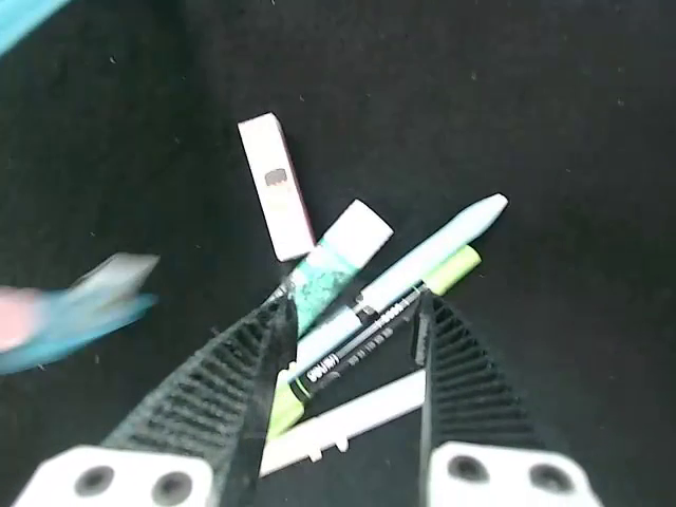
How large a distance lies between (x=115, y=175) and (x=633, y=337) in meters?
0.250

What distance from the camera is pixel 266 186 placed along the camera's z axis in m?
0.206

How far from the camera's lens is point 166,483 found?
74 mm

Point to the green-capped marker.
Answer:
(370,343)

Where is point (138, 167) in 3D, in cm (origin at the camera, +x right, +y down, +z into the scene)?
(-9.0, -3.8, 22.4)

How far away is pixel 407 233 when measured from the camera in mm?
221

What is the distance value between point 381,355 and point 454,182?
8.7cm

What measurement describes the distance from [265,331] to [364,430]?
0.431ft

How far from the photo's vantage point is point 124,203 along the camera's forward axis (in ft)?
0.738

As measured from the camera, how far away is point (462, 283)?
8.73 inches

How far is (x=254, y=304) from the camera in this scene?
22.4 cm

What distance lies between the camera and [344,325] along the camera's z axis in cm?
21.5

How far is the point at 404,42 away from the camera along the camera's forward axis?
21.8 cm

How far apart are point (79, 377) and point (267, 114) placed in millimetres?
151

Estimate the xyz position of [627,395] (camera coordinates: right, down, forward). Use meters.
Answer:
(0.136, 0.068, 0.221)
